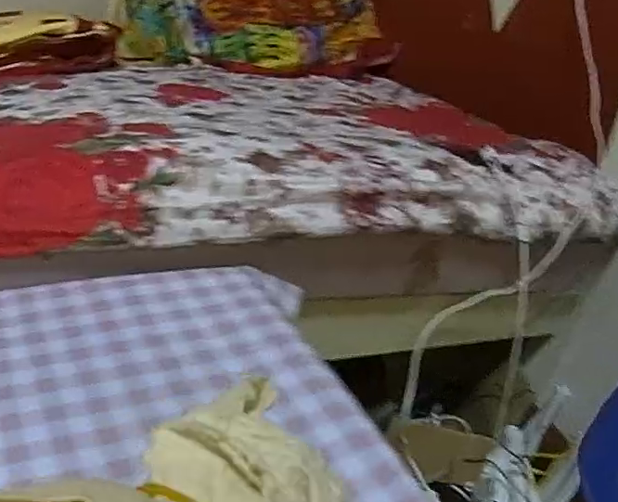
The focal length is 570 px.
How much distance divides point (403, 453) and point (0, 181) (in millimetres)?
725

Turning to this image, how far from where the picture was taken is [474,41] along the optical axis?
46.09 inches

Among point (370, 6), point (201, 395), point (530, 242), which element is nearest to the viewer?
point (201, 395)

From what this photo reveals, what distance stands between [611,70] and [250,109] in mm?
642

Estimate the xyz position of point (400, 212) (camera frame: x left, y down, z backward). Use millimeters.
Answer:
(-105, -47, -651)

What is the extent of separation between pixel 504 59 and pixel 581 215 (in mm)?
448

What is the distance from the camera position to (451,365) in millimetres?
1098

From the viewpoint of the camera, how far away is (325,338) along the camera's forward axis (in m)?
0.71

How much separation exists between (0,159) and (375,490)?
0.45 metres

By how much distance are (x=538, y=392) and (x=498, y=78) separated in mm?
644

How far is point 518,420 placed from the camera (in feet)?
3.61

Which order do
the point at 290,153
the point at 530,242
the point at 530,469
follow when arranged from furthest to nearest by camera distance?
the point at 530,469 > the point at 530,242 > the point at 290,153

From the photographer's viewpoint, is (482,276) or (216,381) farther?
(482,276)

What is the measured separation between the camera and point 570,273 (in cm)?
89.7

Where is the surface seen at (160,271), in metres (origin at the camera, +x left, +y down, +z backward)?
(0.138, 0.017, -0.524)

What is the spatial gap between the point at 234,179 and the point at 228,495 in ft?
1.59

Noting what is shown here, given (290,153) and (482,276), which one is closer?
(290,153)

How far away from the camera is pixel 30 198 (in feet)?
1.53

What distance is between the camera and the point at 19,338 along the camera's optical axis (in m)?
0.38

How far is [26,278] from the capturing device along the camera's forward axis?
45.9 cm

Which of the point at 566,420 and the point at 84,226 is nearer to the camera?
the point at 84,226

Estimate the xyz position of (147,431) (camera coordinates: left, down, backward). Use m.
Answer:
(0.098, 0.108, -0.323)

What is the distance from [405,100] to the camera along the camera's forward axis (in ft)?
4.08
